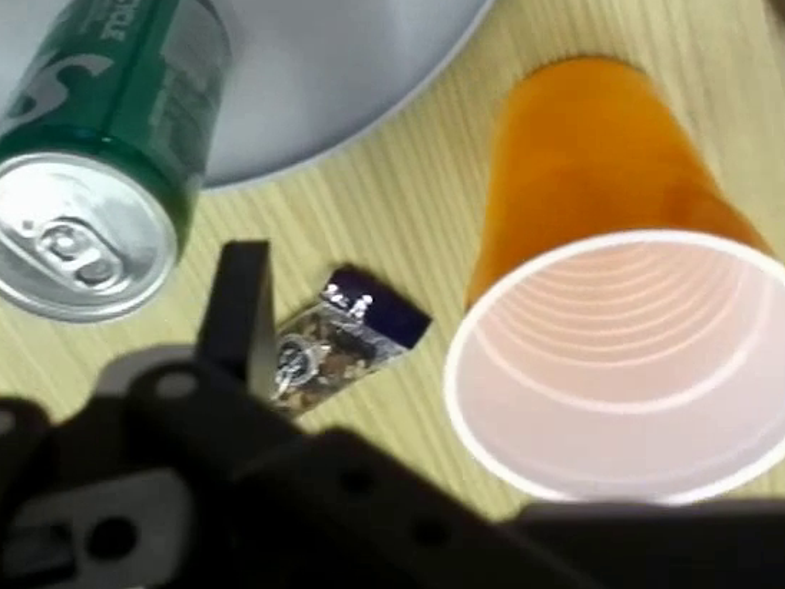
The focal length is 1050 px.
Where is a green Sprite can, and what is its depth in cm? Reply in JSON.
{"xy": [133, 85], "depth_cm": 27.0}
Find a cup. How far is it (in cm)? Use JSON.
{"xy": [600, 141], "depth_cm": 28.9}
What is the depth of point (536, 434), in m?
0.286
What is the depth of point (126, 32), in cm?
28.9
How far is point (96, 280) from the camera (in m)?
0.263
